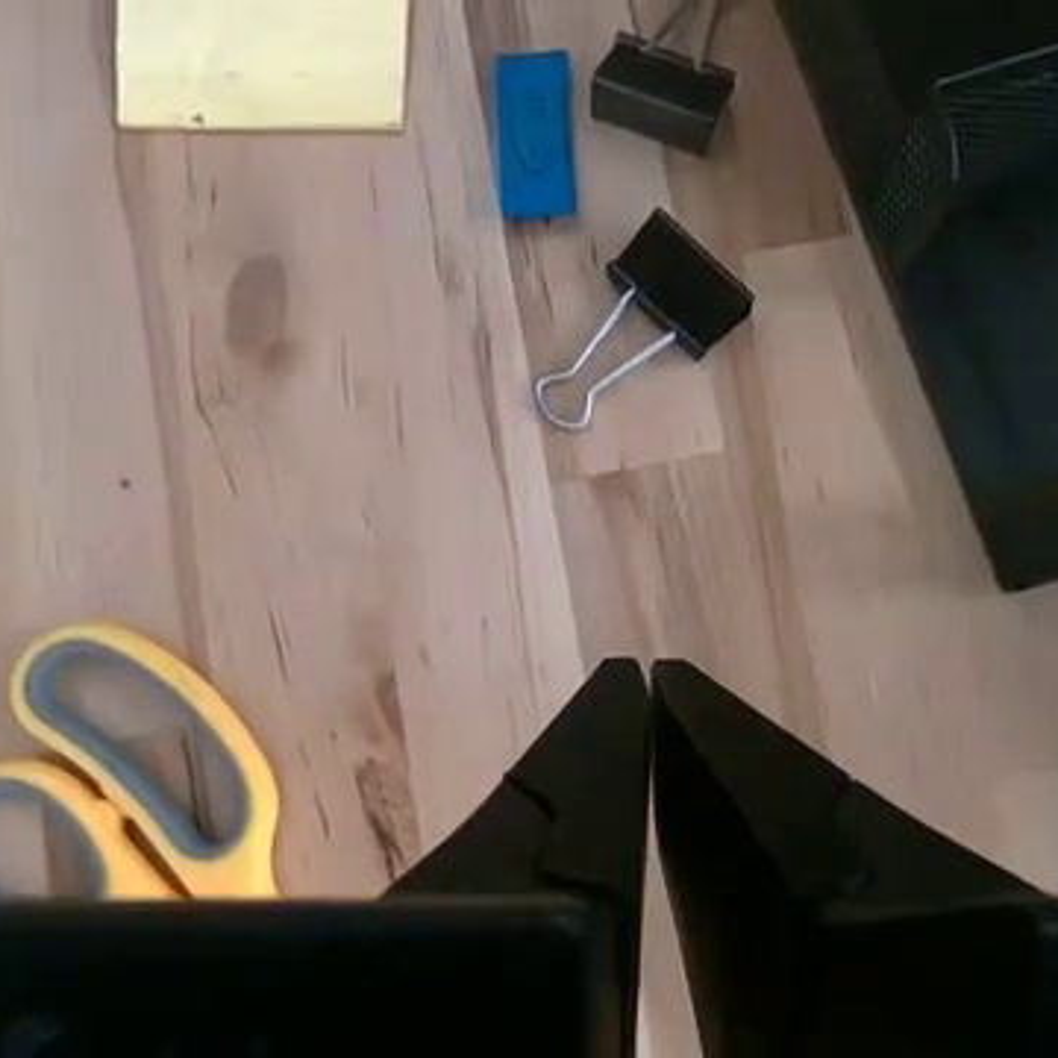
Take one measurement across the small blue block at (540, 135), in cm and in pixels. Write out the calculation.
Physical size ≈ 1.9 cm
Endpoints: (499, 137), (572, 134)
Apparent size = √((572 - 499)² + (137 - 134)²) = 73 px
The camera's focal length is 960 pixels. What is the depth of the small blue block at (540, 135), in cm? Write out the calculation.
Distance = focal length × physical size / apparent size = 960 × 1.9 / 73 = 25.0 cm
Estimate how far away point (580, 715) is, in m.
0.087
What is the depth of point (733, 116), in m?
0.247
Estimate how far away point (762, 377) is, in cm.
23.4
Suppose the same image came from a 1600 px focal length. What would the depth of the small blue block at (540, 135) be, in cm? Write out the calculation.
Distance = focal length × physical size / apparent size = 1600 × 1.9 / 73 = 41.6 cm
